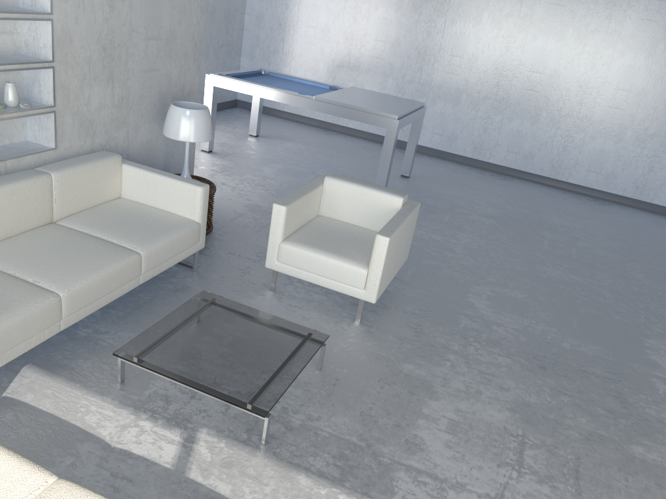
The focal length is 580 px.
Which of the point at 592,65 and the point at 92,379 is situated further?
the point at 592,65

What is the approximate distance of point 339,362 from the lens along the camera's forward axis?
3131 mm

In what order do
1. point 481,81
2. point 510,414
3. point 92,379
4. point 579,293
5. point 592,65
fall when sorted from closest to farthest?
point 92,379
point 510,414
point 579,293
point 592,65
point 481,81

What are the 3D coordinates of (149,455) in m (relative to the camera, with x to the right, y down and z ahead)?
(-0.74, 0.83, 2.33)

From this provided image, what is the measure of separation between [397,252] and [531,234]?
7.99 ft

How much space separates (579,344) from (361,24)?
5.36m

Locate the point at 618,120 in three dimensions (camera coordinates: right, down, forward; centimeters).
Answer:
(339, -153, 685)

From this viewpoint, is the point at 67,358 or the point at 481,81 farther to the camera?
the point at 481,81

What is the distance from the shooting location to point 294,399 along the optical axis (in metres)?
2.79

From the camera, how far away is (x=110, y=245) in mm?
3110

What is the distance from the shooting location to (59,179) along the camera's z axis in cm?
323

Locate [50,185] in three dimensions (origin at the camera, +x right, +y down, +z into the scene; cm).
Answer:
(-156, -35, 318)

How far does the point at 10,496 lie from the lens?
1.63 metres

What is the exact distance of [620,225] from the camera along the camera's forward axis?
250 inches

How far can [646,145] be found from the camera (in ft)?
22.4

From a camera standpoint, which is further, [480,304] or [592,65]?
[592,65]

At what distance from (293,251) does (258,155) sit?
10.5 ft

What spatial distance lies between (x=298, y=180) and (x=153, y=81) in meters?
2.07

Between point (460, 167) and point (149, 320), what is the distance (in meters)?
5.30

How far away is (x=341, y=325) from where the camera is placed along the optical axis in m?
3.48

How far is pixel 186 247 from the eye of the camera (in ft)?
11.6

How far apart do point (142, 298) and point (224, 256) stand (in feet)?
2.61

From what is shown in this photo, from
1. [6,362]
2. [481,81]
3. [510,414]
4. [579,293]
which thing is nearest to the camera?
[6,362]
